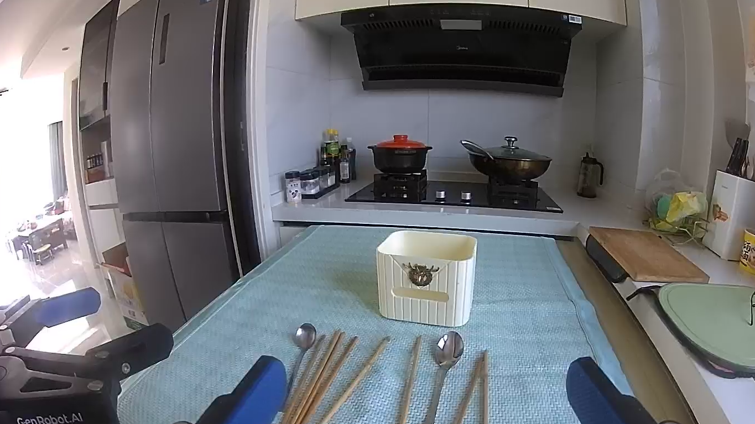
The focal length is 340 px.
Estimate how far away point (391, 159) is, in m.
1.23
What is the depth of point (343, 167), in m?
1.48
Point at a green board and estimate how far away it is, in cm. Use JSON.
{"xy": [711, 314], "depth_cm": 43.0}
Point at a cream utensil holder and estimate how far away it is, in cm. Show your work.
Position in the image: (425, 270)
Edges: (377, 274), (473, 281)
Span in pixels = √((473 - 377)² + (281 - 274)²) = 96 px
True span ≈ 15.9 cm
Depth = focal length · true span / span in pixels = 340 · 15.9 / 96 = 56.3 cm
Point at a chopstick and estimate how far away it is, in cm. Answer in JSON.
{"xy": [416, 347], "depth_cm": 50.9}
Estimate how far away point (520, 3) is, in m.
0.90
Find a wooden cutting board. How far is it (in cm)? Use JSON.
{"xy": [644, 255], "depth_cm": 66.8}
